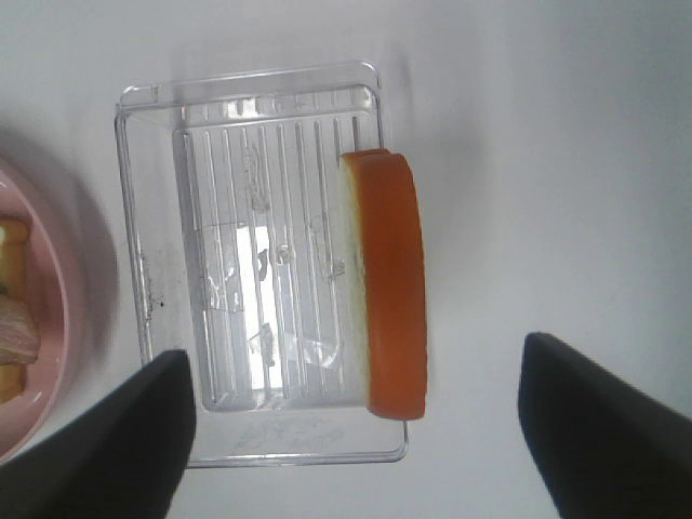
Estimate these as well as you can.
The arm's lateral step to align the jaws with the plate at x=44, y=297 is 0.176 meters to the left.
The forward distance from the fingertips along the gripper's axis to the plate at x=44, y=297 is 0.195 meters.
